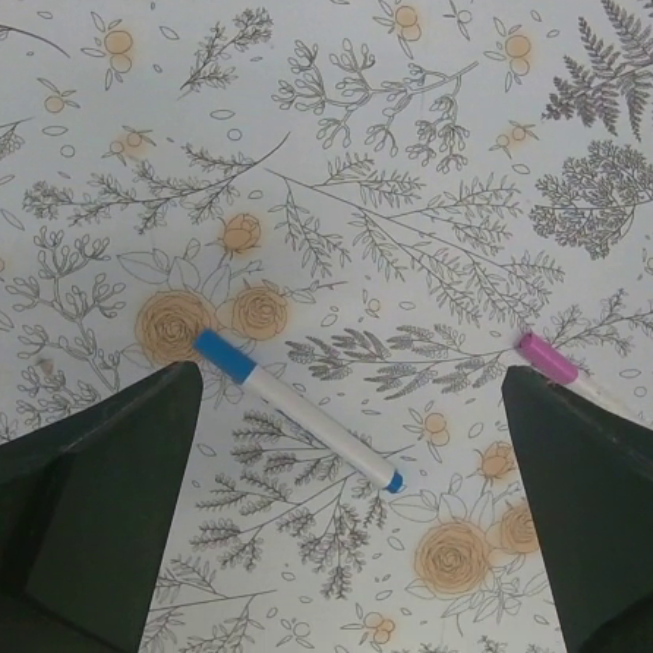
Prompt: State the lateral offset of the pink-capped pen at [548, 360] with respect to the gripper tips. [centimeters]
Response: 9.6 cm right

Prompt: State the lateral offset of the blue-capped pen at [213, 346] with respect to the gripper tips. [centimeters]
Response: 6.7 cm left

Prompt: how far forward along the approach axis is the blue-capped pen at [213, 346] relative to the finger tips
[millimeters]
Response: roughly 78 mm

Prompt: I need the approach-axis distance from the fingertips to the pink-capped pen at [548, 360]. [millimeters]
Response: roughly 80 mm

